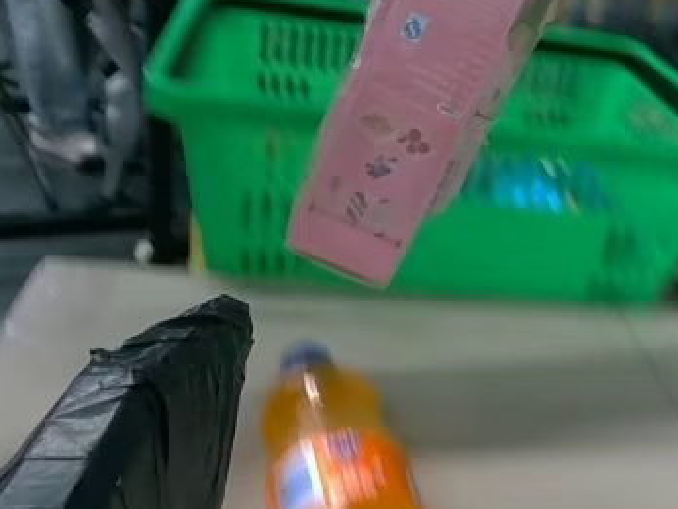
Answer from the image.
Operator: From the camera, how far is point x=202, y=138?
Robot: 0.470 metres
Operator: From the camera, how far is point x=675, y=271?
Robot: 0.527 metres
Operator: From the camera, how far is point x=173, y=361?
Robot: 0.081 metres
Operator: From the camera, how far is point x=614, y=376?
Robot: 0.460 metres
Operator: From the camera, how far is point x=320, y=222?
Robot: 0.376 metres
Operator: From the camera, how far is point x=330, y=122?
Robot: 0.359 metres
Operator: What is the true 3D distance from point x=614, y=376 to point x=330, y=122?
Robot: 0.242 metres
